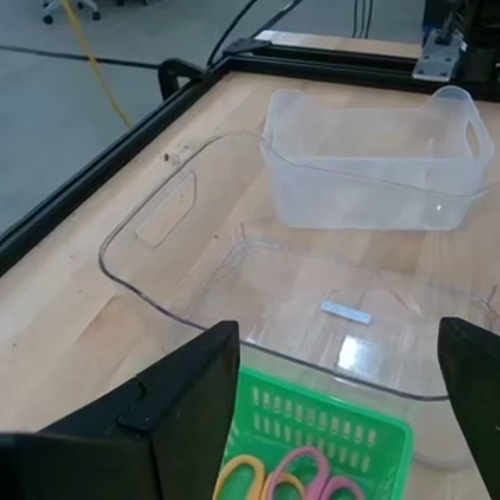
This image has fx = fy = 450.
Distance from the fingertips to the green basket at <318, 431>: 0.165 metres.
